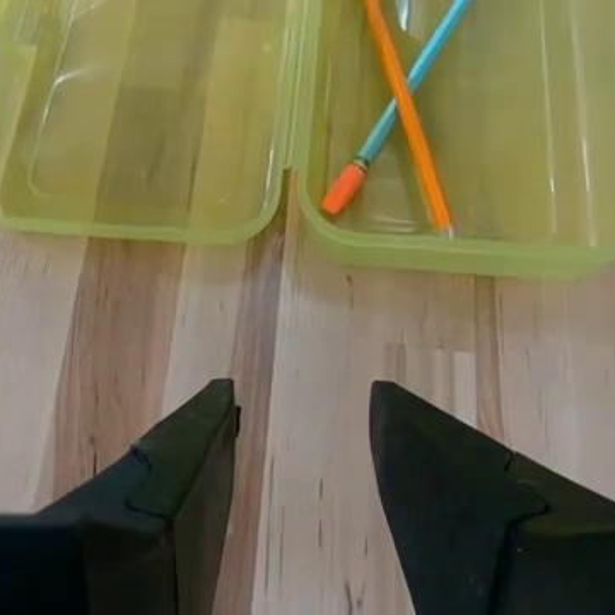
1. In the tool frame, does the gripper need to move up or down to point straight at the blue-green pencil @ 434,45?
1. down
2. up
2
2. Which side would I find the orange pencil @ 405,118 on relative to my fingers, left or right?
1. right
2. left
1
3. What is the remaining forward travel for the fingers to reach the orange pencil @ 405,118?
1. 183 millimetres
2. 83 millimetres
1
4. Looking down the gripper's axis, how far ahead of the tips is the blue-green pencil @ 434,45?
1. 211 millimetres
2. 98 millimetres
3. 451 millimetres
1
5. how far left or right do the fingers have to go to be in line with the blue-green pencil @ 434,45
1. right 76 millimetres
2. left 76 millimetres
1
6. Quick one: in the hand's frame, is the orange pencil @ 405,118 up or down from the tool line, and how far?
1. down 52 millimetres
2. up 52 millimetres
2
